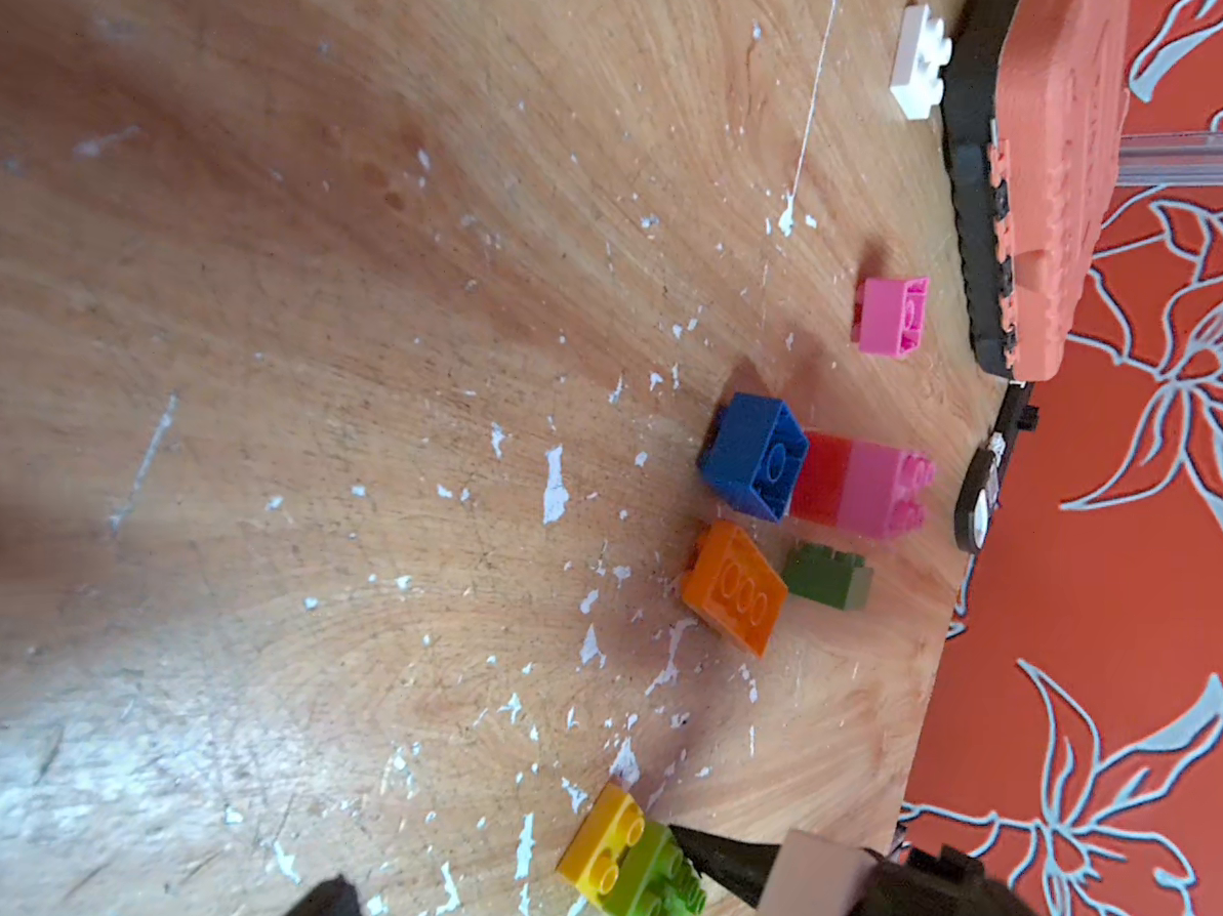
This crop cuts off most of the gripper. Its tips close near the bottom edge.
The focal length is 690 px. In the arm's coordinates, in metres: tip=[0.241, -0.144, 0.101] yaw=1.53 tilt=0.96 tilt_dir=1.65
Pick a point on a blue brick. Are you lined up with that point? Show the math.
Blue brick: pixel (759, 451)
Going straight down, the gripper lands at: (316, 695)
Gap right in the image ≈ 0.140 m
Gap up in the image ≈ 0.020 m
Image right, in the arm's axes = (cos(yaw), sin(yaw)) = (cos(1.53), sin(1.53)) = (0.041, 0.999)
Image up, in the arm's axes = (-sin(yaw), cos(yaw)) = (-0.999, 0.041)
Move = gap right · image right + gap up · image up = 0.140 · (0.041, 0.999) + 0.020 · (-0.999, 0.041) = (-0.014, 0.141) m
New position = tip + move = (0.241, -0.144) + (-0.014, 0.141) = (0.227, -0.003) m
Length of the move = √((-0.014)² + 0.141²) = 0.142 m
Lined up (within 0.02 m)? 0.142 ≥ 0.02, so no
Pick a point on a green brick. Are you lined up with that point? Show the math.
Green brick: pixel (826, 575)
Going straight down, the gripper lands at: (316, 695)
Gap right in the image ≈ 0.218 m
Gap up in the image ≈ -0.054 m (measured in the arm's xy plane; from this camera angle, the point appears above the landing spot)
Image right, in the arm's axes = (cos(yaw), sin(yaw)) = (cos(1.53), sin(1.53)) = (0.041, 0.999)
Image up, in the arm's axes = (-sin(yaw), cos(yaw)) = (-0.999, 0.041)
Move = gap right · image right + gap up · image up = 0.218 · (0.041, 0.999) + (-0.054) · (-0.999, 0.041) = (0.063, 0.216) m
New position = tip + move = (0.241, -0.144) + (0.063, 0.216) = (0.304, 0.072) m
Length of the move = √(0.063² + 0.216²) = 0.225 m
Lined up (within 0.02 m)? 0.225 ≥ 0.02, so no
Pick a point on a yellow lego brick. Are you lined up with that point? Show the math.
Yellow lego brick: pixel (615, 827)
Going straight down, the gripper lands at: (316, 695)
Gap right in the image ≈ 0.084 m
Gap up in the image ≈ -0.095 m
Image right, in the arm's axes = (cos(yaw), sin(yaw)) = (cos(1.53), sin(1.53)) = (0.041, 0.999)
Image up, in the arm's axes = (-sin(yaw), cos(yaw)) = (-0.999, 0.041)
Move = gap right · image right + gap up · image up = 0.084 · (0.041, 0.999) + (-0.095) · (-0.999, 0.041) = (0.098, 0.080) m
New position = tip + move = (0.241, -0.144) + (0.098, 0.080) = (0.339, -0.064) m
Length of the move = √(0.098² + 0.080²) = 0.127 m
Lined up (within 0.02 m)? 0.127 ≥ 0.02, so no
